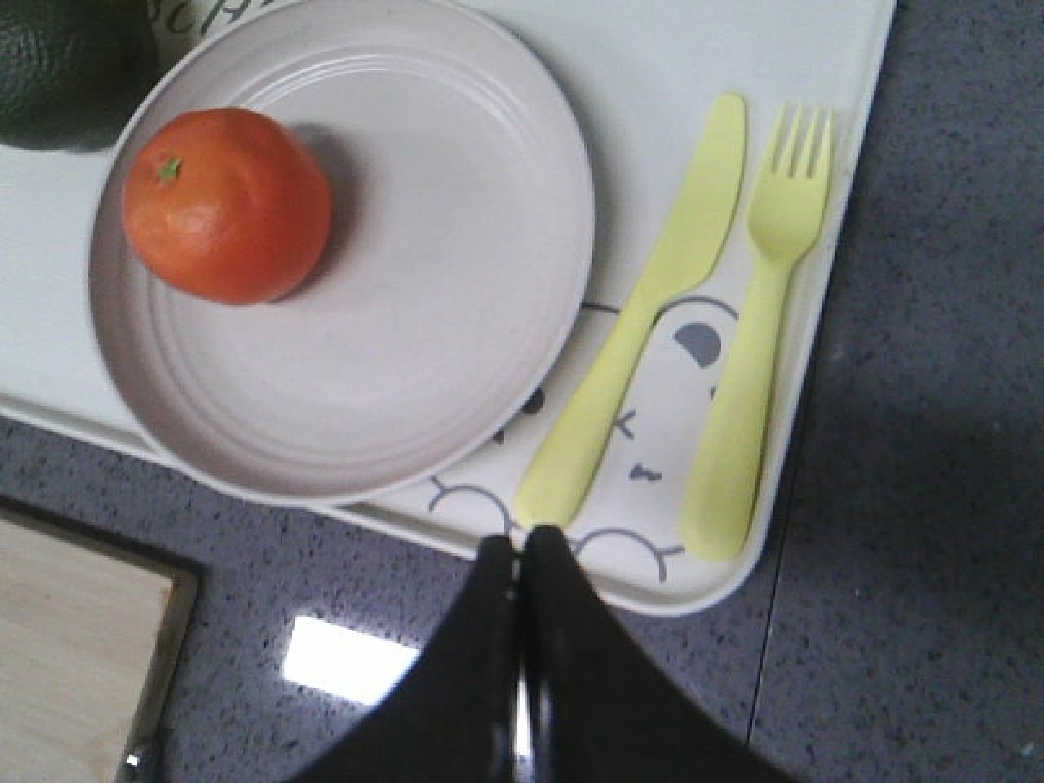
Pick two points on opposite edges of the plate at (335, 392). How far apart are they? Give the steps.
Actual size ≈ 19.7 cm
Edges: (90, 252), (591, 252)
Size in pixels = 591 - 90 = 501 px
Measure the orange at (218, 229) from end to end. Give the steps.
Actual size ≈ 6.7 cm
Edges: (197, 295), (258, 113)
Size in pixels = √((258 - 197)² + (295 - 113)²) = 192 px
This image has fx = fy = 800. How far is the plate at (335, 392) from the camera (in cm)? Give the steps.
Distance = focal length × actual size / size in pixels = 800 × 19.7 / 501 = 31.5 cm
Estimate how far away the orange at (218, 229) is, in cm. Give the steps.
Distance = focal length × actual size / size in pixels = 800 × 6.7 / 192 = 27.9 cm
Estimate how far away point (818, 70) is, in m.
0.287
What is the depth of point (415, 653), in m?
0.288
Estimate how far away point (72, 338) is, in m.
0.341
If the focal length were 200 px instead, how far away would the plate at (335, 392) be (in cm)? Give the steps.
Distance = focal length × actual size / size in pixels = 200 × 19.7 / 501 = 7.9 cm
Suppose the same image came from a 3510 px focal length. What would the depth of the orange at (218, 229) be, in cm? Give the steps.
Distance = focal length × actual size / size in pixels = 3510 × 6.7 / 192 = 122.5 cm
